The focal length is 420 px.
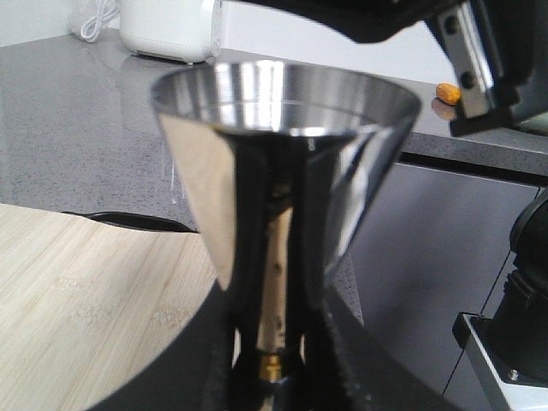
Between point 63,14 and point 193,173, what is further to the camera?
point 63,14

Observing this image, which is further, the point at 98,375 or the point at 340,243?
the point at 98,375

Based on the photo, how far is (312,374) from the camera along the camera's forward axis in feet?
0.294

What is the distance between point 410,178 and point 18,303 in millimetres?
657

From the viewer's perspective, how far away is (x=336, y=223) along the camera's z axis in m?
0.074

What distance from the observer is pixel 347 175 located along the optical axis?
0.067 m

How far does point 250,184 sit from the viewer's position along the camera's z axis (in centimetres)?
6.5

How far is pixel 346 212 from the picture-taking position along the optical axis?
0.243 ft

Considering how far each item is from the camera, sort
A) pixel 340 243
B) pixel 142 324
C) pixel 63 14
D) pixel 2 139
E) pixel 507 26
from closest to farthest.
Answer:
pixel 340 243
pixel 507 26
pixel 142 324
pixel 2 139
pixel 63 14

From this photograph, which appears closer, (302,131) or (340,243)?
(302,131)

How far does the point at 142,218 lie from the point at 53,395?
157 mm

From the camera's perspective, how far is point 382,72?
1195 millimetres

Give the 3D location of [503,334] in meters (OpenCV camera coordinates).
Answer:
(0.205, 0.131, 0.383)

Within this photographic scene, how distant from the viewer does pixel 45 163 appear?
0.408m

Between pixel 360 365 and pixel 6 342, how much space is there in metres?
0.192

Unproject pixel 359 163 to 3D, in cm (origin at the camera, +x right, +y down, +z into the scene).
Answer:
(1.3, -0.4, 6.7)

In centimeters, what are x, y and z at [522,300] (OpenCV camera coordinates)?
(21.3, 9.7, 36.7)

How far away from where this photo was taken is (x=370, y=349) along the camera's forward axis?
0.246ft

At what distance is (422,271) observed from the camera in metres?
0.819

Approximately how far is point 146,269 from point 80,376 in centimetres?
7.8

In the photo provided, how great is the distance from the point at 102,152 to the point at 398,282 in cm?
62.1

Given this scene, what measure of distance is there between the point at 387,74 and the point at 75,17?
2.672ft

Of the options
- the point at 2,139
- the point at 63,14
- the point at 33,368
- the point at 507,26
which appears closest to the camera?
the point at 507,26
